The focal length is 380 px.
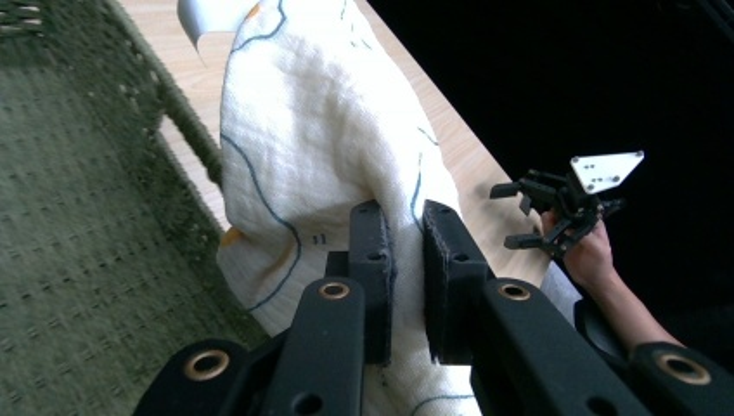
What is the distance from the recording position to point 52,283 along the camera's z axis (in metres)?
0.222

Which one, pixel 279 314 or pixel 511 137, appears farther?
pixel 511 137

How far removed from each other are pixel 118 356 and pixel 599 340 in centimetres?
58.0

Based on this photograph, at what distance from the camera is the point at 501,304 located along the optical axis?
6.8 cm

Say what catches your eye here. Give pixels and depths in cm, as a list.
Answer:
- white printed muslin cloth (303,148): 11.9 cm
- woven olive-green basket (78,215): 24.5 cm

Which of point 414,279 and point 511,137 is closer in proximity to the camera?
point 414,279

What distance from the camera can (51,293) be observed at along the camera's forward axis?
219mm

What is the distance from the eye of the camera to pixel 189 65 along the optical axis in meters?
0.362

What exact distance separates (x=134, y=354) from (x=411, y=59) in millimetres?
566

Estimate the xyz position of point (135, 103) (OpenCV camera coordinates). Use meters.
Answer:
(-0.141, -0.064, 0.227)

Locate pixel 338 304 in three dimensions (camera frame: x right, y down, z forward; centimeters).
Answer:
(-0.5, 1.7, 6.7)

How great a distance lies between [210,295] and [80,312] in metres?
0.075

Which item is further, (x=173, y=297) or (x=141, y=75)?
(x=173, y=297)

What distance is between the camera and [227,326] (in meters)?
0.266

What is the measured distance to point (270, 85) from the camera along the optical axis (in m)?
0.117

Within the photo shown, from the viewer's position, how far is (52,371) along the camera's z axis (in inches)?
8.05

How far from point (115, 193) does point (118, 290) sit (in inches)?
2.78

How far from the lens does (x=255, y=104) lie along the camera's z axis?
0.381 feet
